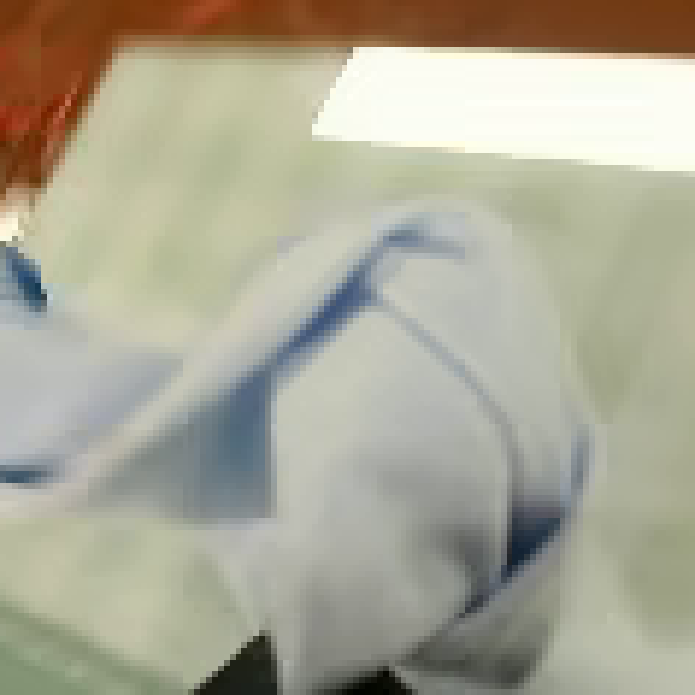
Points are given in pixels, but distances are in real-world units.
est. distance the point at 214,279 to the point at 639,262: 0.229 meters.
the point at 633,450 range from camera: 0.576 meters.
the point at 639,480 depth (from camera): 0.569 meters.
